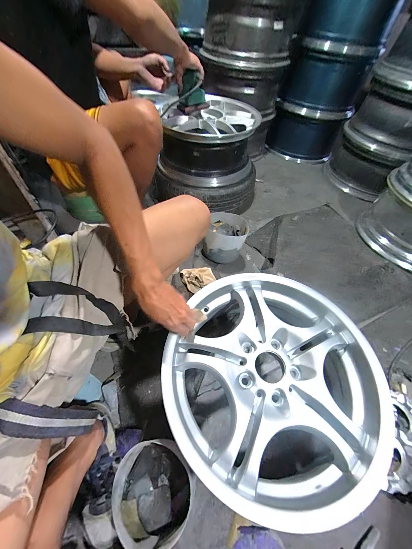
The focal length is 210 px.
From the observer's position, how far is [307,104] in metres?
1.342

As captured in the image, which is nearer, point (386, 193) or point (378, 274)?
point (378, 274)

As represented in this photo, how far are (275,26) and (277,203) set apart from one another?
2.660 feet

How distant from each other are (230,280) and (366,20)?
3.380 feet

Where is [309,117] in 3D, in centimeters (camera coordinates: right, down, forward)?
(67.7, -103.1, 139.7)

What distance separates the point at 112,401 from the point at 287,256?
810mm

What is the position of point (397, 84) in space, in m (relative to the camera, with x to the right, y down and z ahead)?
(0.690, -0.687, 0.769)

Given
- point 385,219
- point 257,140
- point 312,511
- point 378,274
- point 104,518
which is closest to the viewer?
point 312,511

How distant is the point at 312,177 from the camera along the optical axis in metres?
1.308

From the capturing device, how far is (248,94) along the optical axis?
1.217 metres

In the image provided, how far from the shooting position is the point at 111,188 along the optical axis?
0.322 m

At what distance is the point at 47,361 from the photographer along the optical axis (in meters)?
0.306

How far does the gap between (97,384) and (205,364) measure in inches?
13.74

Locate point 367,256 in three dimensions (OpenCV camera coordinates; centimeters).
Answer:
(71.2, -7.9, 94.0)

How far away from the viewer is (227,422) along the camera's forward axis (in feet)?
1.794

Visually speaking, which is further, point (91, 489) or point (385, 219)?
point (385, 219)

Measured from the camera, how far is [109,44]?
2.581ft

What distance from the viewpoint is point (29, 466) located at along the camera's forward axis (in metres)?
0.289

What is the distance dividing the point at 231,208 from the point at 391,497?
1030mm

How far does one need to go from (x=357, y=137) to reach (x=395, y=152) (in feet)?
0.653

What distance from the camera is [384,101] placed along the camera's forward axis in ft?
2.860

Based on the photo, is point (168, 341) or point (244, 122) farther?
point (244, 122)

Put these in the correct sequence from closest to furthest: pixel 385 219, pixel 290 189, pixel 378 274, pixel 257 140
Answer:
pixel 378 274, pixel 385 219, pixel 290 189, pixel 257 140
